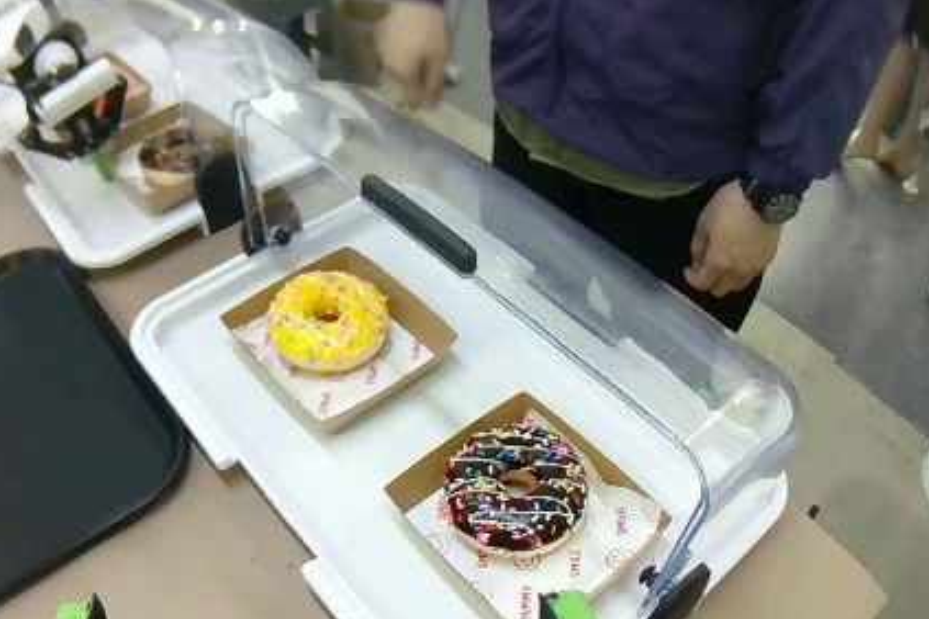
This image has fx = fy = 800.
Can you tell me which is farther away, the black tray at (9, 433) or the crumb-topped donut at (517, 479)?
Answer: The black tray
How wide do my fingers need to spread to hold the crumb-topped donut at (517, 479)?
Answer: 3.6 inches
Camera distance of the small brown cardboard tray at (420, 341)?
Answer: 24.3 inches
